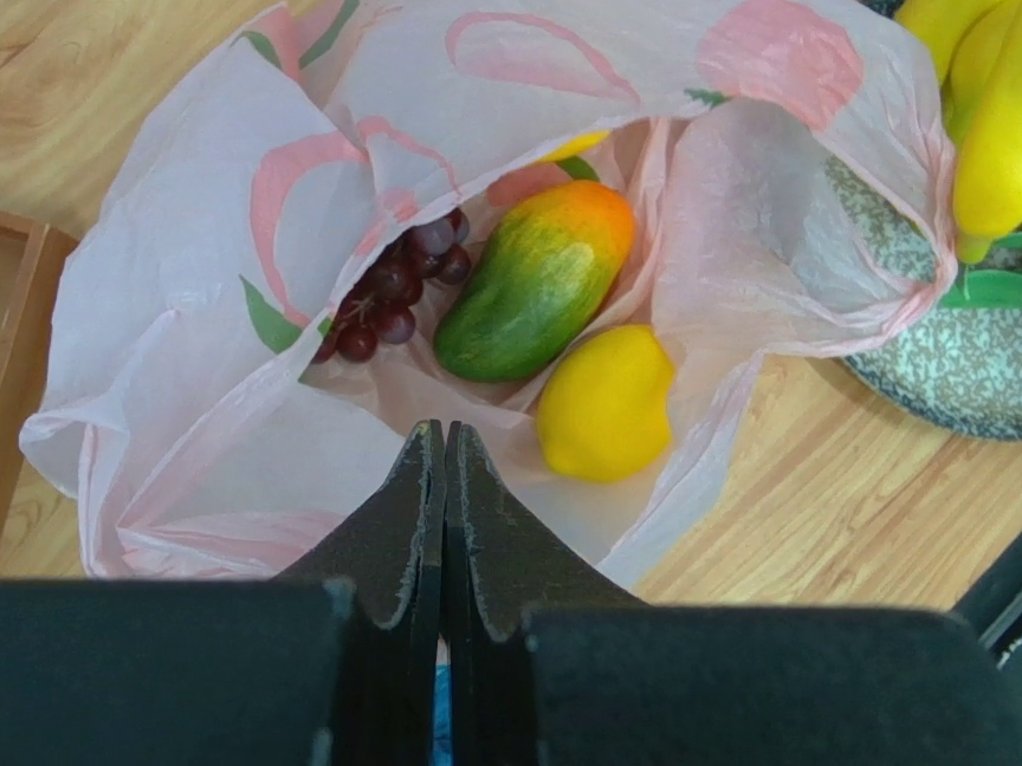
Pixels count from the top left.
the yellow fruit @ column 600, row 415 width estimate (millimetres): 58
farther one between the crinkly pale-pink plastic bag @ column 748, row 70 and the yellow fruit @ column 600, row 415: yellow fruit
